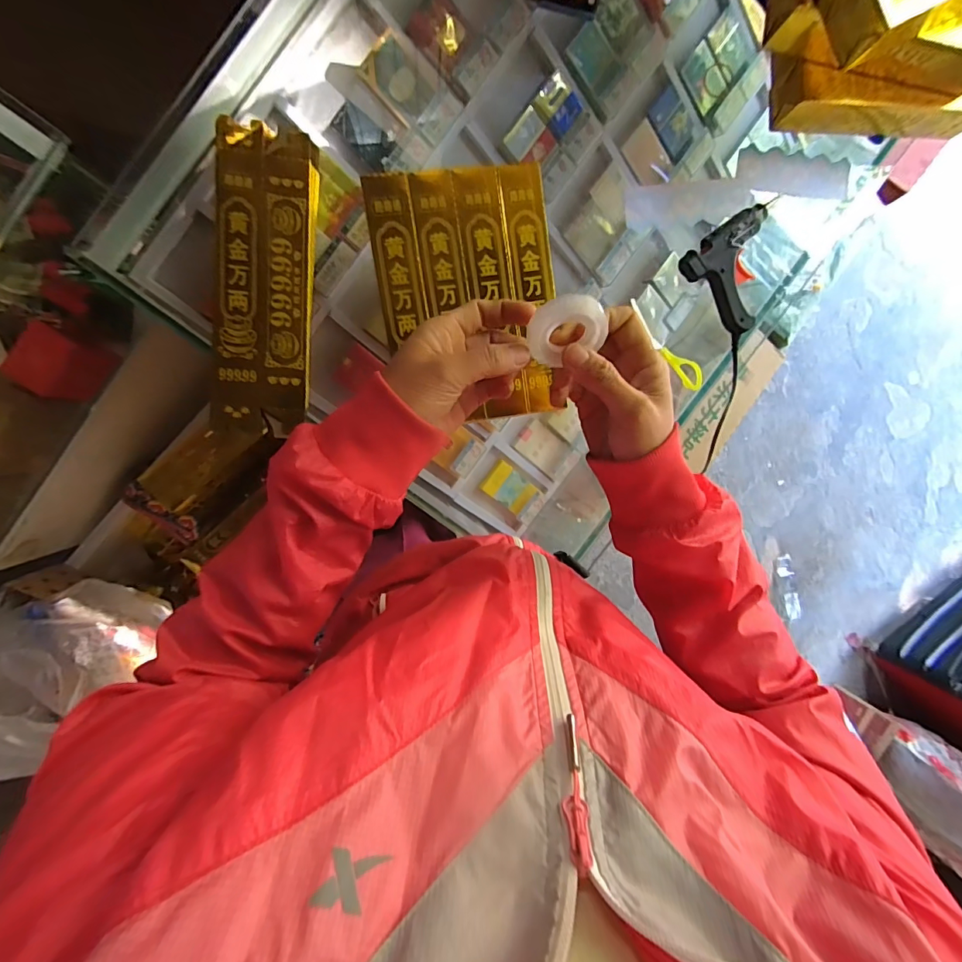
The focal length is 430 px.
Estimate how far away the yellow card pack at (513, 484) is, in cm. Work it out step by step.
Opposite edges: (488, 471), (532, 503)
Actual span ≈ 8.6 cm
Span in the image = √((532 − 488)² + (503 − 471)²) = 54 px
Depth = focal length × actual span / span in the image = 430 × 8.6 / 54 = 68.5 cm
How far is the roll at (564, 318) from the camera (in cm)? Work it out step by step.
Opposite edges: (526, 331), (608, 331)
Actual span ≈ 5.3 cm
Span in the image = 608 − 526 = 82 px
Depth = focal length × actual span / span in the image = 430 × 5.3 / 82 = 27.8 cm
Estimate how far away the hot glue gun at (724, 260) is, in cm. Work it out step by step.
Opposite edges: (738, 211), (738, 338)
Actual span ≈ 14.0 cm
Span in the image = 338 − 211 = 127 px
Depth = focal length × actual span / span in the image = 430 × 14.0 / 127 = 47.4 cm
